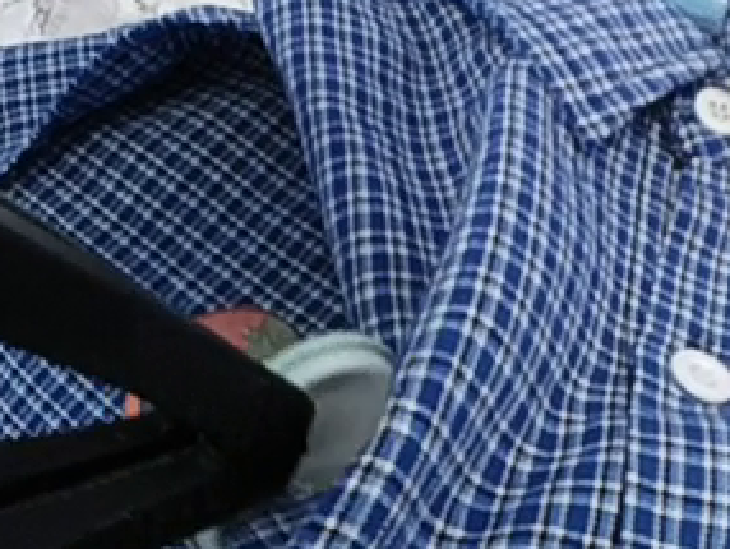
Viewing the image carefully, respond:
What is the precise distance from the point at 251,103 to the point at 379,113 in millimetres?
53

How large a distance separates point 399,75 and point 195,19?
0.05 metres

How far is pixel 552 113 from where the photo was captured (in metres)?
0.17

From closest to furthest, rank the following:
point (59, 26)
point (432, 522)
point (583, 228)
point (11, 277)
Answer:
point (11, 277)
point (432, 522)
point (583, 228)
point (59, 26)

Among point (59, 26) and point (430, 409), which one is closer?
point (430, 409)

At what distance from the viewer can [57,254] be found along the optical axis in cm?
7.5

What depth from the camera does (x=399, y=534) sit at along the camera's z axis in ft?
0.39

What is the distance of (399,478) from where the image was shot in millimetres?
119

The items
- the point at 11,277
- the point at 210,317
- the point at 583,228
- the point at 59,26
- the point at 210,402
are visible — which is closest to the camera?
the point at 11,277

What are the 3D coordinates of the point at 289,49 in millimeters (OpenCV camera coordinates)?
(-16, -50, 192)

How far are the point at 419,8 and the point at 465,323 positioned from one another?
113 mm

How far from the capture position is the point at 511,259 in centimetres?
14.6

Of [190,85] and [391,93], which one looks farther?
[190,85]

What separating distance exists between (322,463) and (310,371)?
0.052ft

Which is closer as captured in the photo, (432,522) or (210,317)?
(432,522)

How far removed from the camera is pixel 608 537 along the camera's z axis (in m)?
0.12

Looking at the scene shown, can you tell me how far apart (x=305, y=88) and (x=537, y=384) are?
83mm

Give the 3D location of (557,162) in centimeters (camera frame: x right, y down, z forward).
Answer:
(3.7, -2.1, 16.6)

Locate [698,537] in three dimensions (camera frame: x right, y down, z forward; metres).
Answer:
(0.052, 0.038, 0.124)

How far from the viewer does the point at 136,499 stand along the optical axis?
0.10 meters

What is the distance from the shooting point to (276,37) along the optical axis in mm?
197

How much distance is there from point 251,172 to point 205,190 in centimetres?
1.3

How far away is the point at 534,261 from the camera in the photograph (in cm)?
14.9
